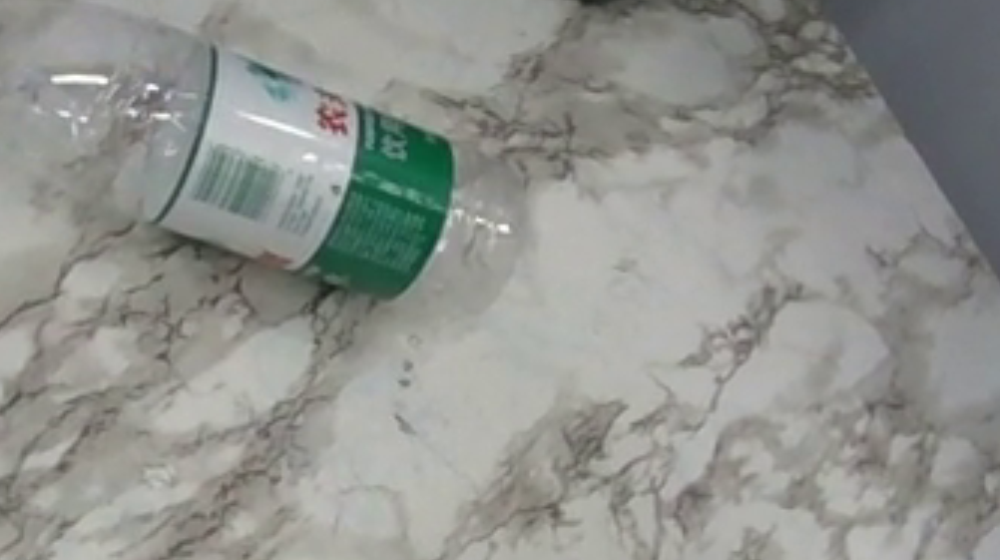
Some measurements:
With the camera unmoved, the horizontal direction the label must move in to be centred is right.
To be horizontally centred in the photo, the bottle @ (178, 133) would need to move right.
